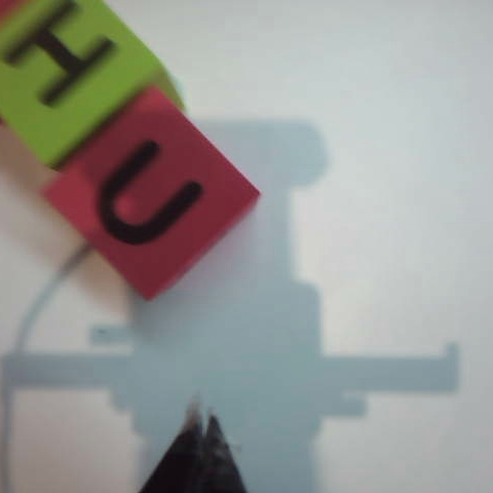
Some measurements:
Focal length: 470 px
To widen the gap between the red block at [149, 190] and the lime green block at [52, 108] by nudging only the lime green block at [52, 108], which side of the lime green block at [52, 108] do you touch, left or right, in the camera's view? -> right
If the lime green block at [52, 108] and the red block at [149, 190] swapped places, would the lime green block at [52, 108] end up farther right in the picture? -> yes
